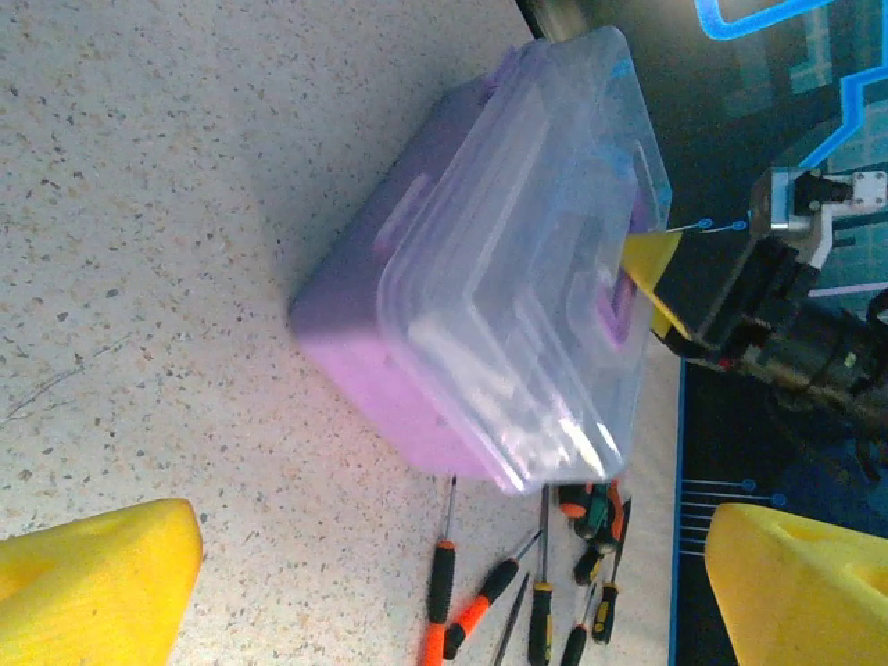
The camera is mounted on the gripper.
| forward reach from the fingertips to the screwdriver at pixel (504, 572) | 0.198 m. |
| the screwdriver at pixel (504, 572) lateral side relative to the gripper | Right. |
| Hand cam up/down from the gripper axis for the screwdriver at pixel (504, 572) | Down. |
